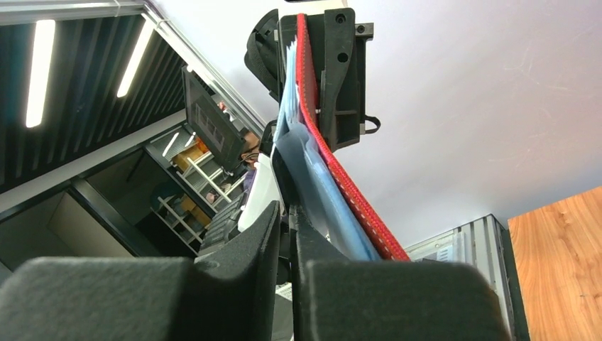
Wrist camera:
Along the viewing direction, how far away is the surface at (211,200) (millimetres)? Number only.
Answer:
4406
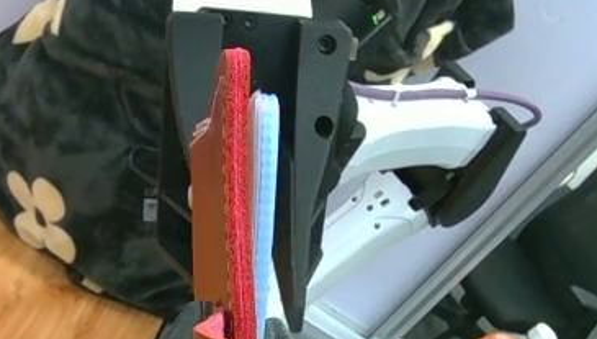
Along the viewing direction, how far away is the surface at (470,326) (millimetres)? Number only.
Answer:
2646
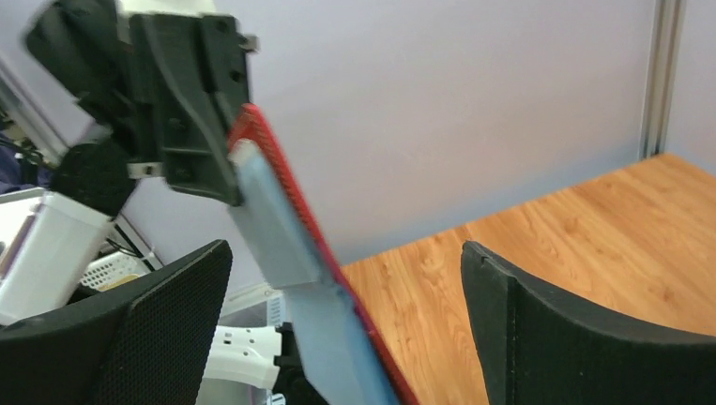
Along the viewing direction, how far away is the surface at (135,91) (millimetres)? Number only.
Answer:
233
